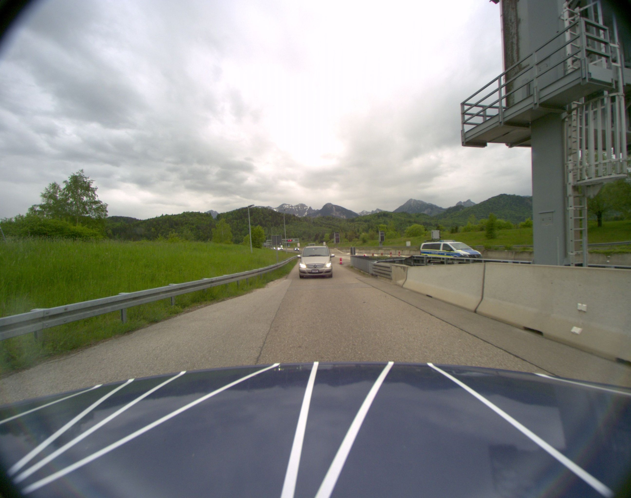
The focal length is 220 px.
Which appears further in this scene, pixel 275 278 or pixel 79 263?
pixel 275 278

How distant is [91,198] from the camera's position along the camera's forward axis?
3077 cm

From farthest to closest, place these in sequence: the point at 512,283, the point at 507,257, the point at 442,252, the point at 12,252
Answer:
the point at 507,257 > the point at 442,252 > the point at 12,252 > the point at 512,283

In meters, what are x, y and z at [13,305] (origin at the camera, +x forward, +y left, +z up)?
(4.99, 6.81, -1.22)

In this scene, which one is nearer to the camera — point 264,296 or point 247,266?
point 264,296

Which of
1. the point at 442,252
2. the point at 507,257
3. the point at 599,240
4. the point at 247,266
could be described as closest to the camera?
the point at 247,266

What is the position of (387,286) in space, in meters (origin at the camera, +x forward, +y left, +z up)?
(9.81, -3.12, -1.55)

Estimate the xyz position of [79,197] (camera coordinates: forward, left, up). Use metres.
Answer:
(29.83, 31.86, 7.30)

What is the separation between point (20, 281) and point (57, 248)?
6.77 meters

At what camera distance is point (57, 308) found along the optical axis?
5069 mm

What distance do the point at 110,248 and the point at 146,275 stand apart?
19.8ft

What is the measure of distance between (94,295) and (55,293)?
807 mm

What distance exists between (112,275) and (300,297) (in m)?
6.73

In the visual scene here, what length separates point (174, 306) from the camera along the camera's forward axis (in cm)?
625

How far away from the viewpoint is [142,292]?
7.31 m

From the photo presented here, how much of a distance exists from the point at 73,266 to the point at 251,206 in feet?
64.9

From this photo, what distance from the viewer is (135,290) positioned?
7.23 meters

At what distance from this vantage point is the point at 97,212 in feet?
101

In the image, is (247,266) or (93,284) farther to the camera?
(247,266)

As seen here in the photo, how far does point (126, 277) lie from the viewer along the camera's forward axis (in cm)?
789

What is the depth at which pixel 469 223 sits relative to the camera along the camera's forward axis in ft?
211

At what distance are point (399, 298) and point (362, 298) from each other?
1161 mm

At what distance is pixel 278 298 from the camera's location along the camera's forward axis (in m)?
7.97
